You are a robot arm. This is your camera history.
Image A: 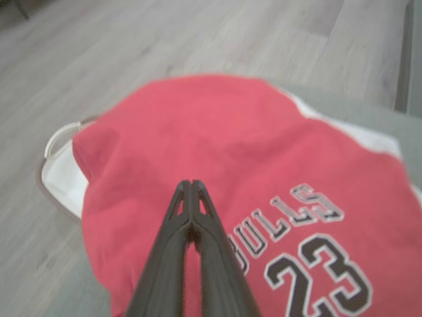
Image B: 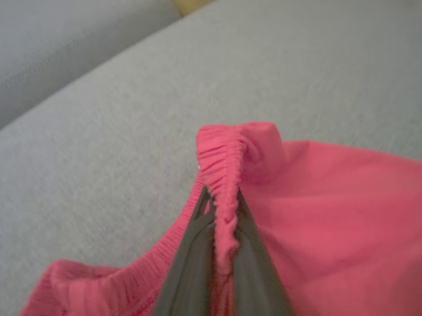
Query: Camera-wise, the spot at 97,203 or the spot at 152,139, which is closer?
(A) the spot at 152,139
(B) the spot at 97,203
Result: (B) the spot at 97,203
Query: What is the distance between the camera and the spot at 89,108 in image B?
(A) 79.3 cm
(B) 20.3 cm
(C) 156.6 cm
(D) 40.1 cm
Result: (B) 20.3 cm
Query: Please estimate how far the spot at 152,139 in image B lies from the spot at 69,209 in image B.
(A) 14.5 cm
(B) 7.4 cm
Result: (B) 7.4 cm
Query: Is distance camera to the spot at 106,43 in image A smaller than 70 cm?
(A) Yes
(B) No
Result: (B) No
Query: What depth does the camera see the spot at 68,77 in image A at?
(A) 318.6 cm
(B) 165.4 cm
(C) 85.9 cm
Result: (C) 85.9 cm
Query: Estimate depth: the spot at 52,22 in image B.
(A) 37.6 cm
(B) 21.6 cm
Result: (A) 37.6 cm
